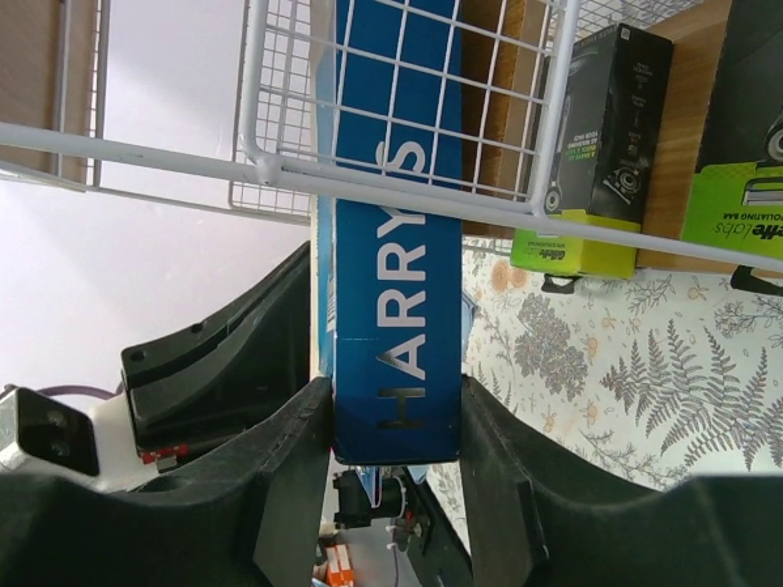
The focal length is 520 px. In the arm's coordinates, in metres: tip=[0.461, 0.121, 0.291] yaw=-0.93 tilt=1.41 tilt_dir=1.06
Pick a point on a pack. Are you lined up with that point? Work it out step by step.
Pack: at (398, 235)
Where the gripper would land, going straight down: right of the image
Error right in the image ≈ 0.025 m, after correcting for the viewing angle (in raw pixels, the point is left of the landing spot)
Error up in the image ≈ 0.035 m
Image right, in the arm's axes = (cos(yaw), sin(yaw)) = (cos(-0.93), sin(-0.93)) = (0.598, -0.802)
Image up, in the arm's axes = (-sin(yaw), cos(yaw)) = (0.802, 0.598)
Move = error right * image right + error up * image up = 0.025 * (0.598, -0.802) + 0.035 * (0.802, 0.598) = (0.043, 0.001) m
New position = tip + move = (0.461, 0.121) + (0.043, 0.001) = (0.504, 0.122) m
Distance to move = sqrt(0.043^2 + 0.001^2) = 0.043 m
Lined up (within 0.02 m)? 0.043 >= 0.02, so no
